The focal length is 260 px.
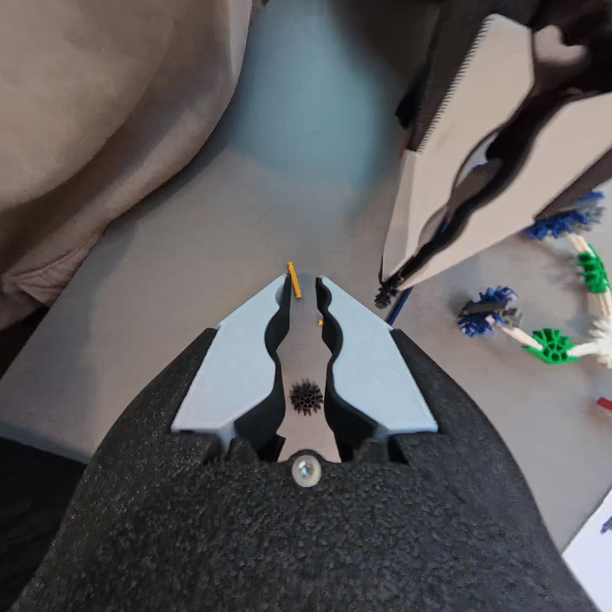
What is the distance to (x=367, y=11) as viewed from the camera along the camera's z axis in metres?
0.176

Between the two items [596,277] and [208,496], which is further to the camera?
[596,277]

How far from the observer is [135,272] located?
0.601 feet

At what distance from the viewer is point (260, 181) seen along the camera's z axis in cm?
18.2

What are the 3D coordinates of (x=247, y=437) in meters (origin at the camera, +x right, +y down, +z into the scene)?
(-0.015, 0.035, 0.068)

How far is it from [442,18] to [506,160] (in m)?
0.058

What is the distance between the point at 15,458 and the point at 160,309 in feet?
0.456

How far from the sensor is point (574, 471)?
19.0 cm

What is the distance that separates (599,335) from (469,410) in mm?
187

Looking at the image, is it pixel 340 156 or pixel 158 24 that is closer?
pixel 158 24

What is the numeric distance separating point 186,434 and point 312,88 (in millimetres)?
219

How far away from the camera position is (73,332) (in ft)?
0.605

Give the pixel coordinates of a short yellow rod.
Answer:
[294, 280]

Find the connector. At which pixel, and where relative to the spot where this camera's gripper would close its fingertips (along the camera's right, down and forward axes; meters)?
(383, 295), offset (0.044, 0.009, -0.007)

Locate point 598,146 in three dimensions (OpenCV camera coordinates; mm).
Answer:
(106, -58, 93)

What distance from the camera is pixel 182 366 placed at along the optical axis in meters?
0.080

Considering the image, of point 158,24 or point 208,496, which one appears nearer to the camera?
point 208,496

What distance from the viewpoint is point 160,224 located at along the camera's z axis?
0.182 metres

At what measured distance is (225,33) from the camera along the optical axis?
0.445 feet
